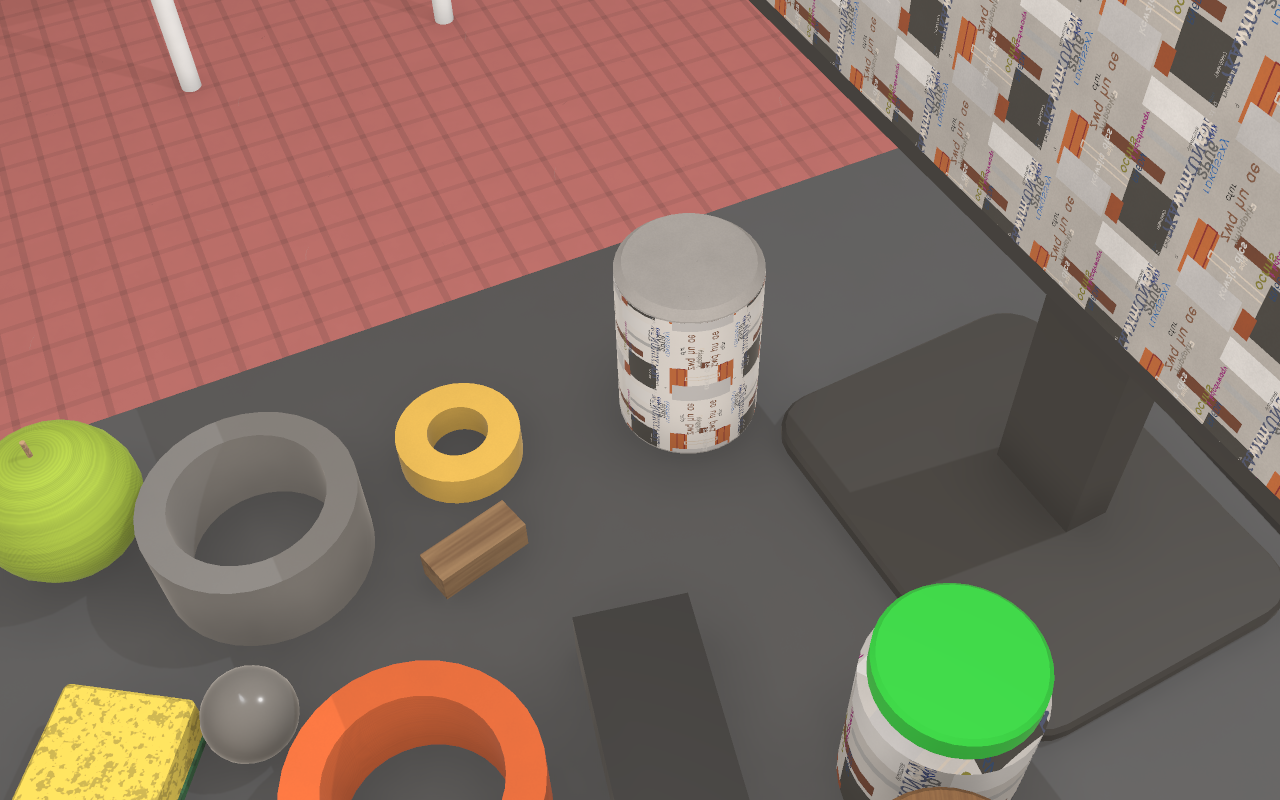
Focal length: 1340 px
Prompt: From this vantage point, how far off is the ball at x=249, y=714? No need to be exact. Tell me briefly.
Response: In camera coordinates, the ball at x=249, y=714 has a depth of 58 cm.

Prompt: Find the distance between the monitor at x=1137, y=288 and the camera. No need to be exact. Tell me briefly.
Response: The monitor at x=1137, y=288 lies at roughly 53 cm from the camera.

Prompt: Estimate the true distance between the ball at x=249, y=714 and the jar at x=946, y=697. No need to be exact. Tell me briefly.
Response: Taking depth into account, the ball at x=249, y=714 and the jar at x=946, y=697 are 29 cm apart.

Prompt: Who's farther from the camera here, the jar at x=946, y=697 or pixel x=428, y=418? Tell me briefly.
Response: Of the pair the jar at x=946, y=697 and pixel x=428, y=418, the one farther out is pixel x=428, y=418.

Prompt: Determine whether pixel x=708, y=273 is positioned at a distance of less than 100 cm from the camera. Answer yes or no.
Response: yes

Prompt: Using depth, how far is pixel x=1271, y=233 from the monitor at x=1137, y=288? No need to be exact. Tell me briefly.
Response: Going straight from pixel x=1271, y=233 to the monitor at x=1137, y=288 covers 8 cm.

Prompt: Ranking pixel x=1271, y=233 and pixel x=995, y=392 by distance from the camera, which comes out farther? Tell me briefly.
Response: Comparing pixel x=1271, y=233 with pixel x=995, y=392, the object at greater depth is pixel x=995, y=392.

